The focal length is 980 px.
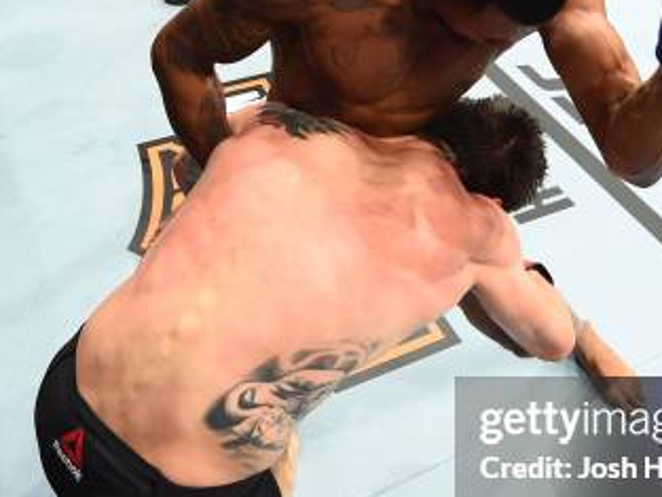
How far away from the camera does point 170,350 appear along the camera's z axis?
1.21 meters

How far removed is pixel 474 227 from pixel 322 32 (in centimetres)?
35

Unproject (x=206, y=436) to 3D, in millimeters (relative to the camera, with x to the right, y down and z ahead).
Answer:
(-158, 238, 1231)

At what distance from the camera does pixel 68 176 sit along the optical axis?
277cm

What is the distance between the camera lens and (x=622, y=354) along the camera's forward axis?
2217 millimetres

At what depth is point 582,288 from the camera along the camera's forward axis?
2.37m

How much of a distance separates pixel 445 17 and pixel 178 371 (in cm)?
57

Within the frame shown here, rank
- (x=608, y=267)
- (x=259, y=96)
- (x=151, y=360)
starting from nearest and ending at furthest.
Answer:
(x=151, y=360) < (x=608, y=267) < (x=259, y=96)

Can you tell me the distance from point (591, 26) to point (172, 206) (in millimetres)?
1506

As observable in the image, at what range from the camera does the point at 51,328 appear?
7.68ft

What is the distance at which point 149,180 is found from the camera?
2704 mm

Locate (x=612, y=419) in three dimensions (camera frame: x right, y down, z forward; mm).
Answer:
(613, 374, 2118)

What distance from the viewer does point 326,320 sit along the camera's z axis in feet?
4.06

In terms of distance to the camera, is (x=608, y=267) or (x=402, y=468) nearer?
(x=402, y=468)

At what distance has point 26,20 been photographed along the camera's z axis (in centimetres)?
337

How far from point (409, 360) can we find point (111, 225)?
90 cm

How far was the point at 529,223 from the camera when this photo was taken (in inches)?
100

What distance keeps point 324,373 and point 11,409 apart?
114cm

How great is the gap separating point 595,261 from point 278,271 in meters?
1.42

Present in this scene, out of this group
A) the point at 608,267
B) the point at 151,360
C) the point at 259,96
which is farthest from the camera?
the point at 259,96

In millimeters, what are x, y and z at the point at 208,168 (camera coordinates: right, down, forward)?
(-174, -113, 1395)

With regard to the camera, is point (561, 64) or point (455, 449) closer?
point (561, 64)

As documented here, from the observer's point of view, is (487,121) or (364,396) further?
(364,396)
